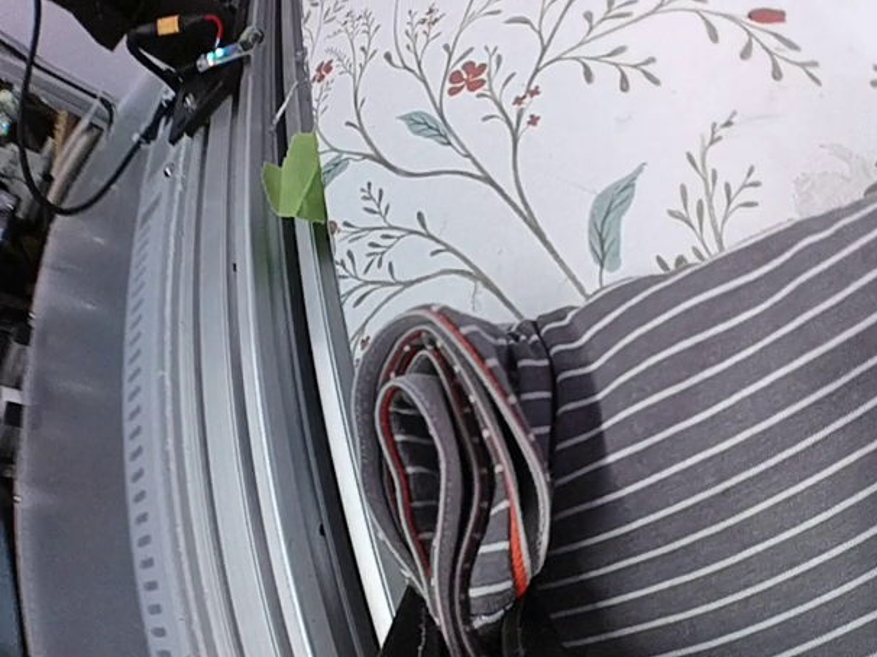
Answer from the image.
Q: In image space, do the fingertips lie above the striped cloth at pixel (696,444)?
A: No.
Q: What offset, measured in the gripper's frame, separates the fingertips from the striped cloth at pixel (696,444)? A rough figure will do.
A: 0.04 m right; 0.04 m up; 0.00 m forward.
